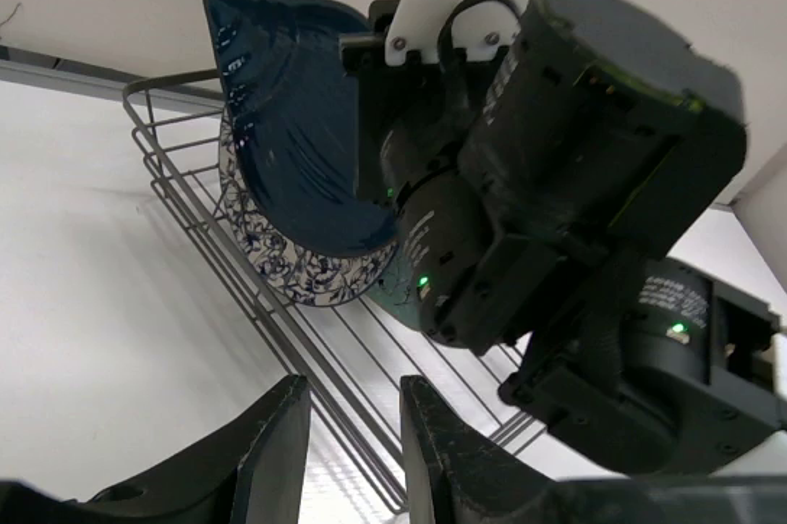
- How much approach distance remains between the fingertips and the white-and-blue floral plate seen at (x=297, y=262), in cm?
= 25.3
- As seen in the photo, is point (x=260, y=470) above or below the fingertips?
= below
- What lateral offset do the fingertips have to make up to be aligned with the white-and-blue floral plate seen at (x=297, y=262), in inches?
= left: 2.3
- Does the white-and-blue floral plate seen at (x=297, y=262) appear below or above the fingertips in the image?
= above
